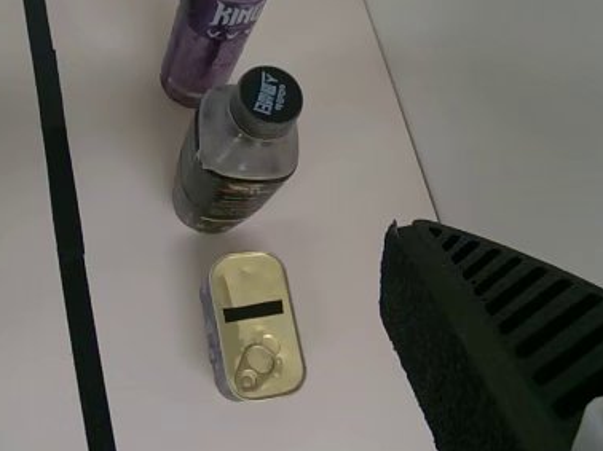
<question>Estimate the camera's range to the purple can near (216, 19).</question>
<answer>about 41.9 cm</answer>
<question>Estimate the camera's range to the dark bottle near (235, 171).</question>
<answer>about 38.4 cm</answer>
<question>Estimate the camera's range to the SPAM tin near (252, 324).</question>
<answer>about 42.9 cm</answer>
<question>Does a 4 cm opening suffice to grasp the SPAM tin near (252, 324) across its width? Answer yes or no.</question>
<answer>no</answer>
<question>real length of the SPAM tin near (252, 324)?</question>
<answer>about 9.9 cm</answer>
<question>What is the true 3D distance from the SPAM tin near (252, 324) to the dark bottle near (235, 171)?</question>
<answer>about 11.3 cm</answer>
